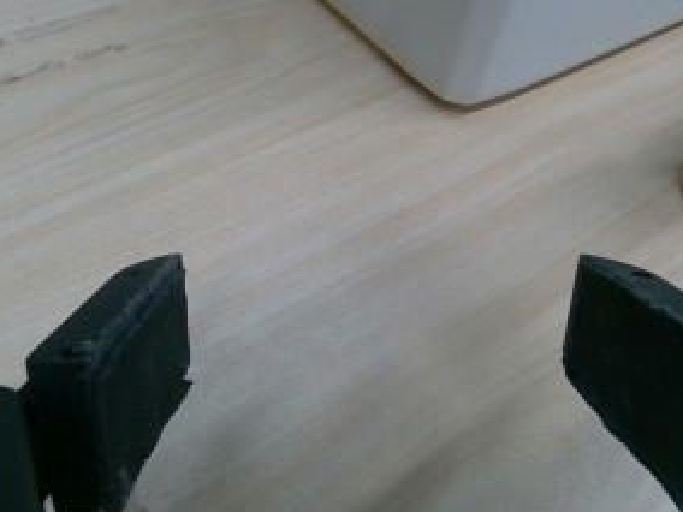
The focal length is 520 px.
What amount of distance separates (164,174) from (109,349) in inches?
4.08

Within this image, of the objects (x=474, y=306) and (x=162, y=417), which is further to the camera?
(x=474, y=306)

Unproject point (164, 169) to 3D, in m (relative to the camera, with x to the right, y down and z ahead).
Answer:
(-0.056, -0.027, 0.163)

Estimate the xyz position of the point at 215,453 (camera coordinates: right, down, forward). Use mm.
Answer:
(-29, 45, 118)

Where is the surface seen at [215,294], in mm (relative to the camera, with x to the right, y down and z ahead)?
(-34, 10, 140)

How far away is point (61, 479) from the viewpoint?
0.067m

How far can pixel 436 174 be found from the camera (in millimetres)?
169

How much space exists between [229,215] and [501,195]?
0.085 metres

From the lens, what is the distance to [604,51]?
0.200 metres

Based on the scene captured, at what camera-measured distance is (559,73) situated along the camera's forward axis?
0.668ft

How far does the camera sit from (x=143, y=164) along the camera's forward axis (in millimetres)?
163

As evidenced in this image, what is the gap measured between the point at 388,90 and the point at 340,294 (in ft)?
0.287

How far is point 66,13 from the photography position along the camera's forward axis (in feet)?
0.669

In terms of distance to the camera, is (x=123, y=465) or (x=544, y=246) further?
(x=544, y=246)

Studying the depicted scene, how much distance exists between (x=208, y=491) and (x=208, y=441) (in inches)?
0.42

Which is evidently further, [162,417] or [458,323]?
[458,323]

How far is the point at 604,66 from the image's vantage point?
20.9 centimetres

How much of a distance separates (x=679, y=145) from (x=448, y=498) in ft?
0.495

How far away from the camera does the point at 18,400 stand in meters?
0.064

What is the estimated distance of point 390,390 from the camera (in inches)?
5.06

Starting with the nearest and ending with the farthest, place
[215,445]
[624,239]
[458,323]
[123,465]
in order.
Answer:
[123,465]
[215,445]
[458,323]
[624,239]

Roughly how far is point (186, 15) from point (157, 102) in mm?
53

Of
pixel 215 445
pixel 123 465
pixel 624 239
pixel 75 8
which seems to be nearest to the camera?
pixel 123 465
